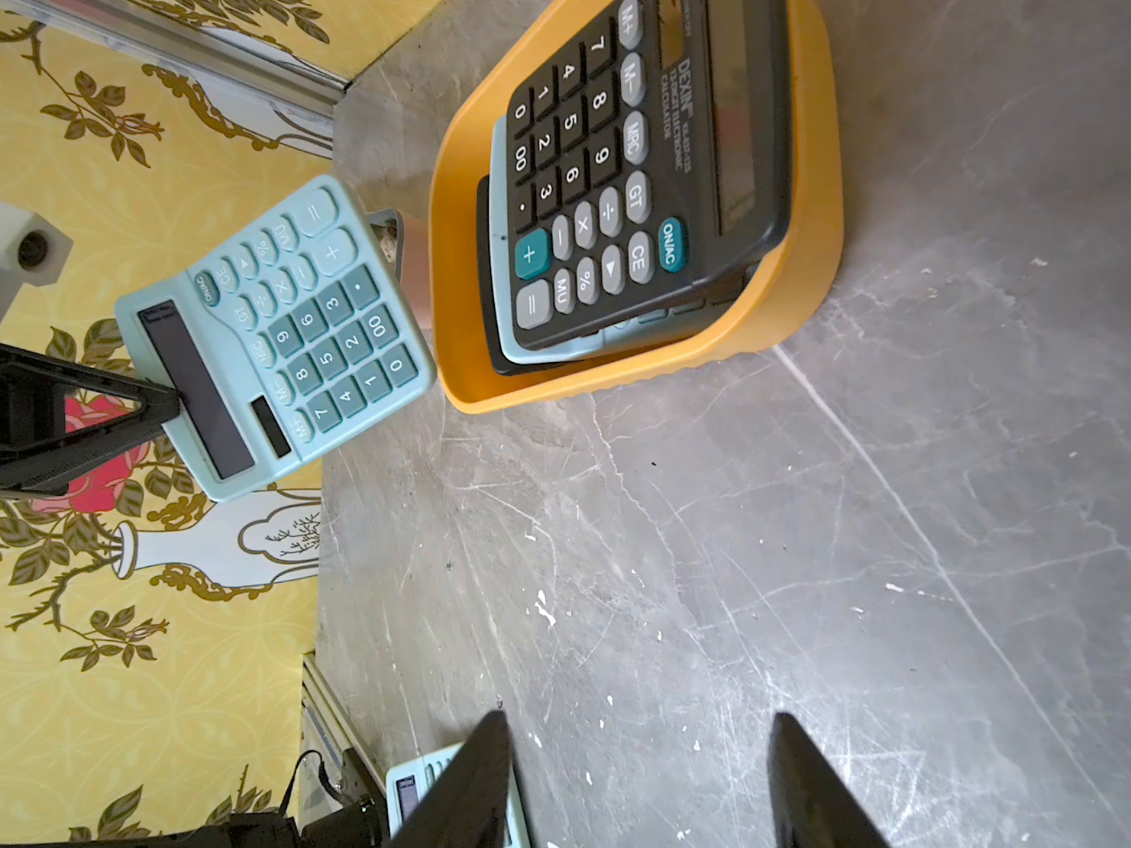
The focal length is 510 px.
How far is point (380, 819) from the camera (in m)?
0.548
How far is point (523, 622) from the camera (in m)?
0.373
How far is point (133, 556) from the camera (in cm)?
62.9
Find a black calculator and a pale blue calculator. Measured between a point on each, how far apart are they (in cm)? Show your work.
Black calculator: pixel (651, 116), depth ≈ 19.4 cm
Pale blue calculator: pixel (280, 333), depth ≈ 29.0 cm
Gap across the image ≈ 21.3 cm
Depth gap = 29.0 - 19.4 = 9.6 cm
Distance = sqrt(gap across the image^2 + depth gap^2) = sqrt(21.3^2 + 9.6^2) = 23.4 cm
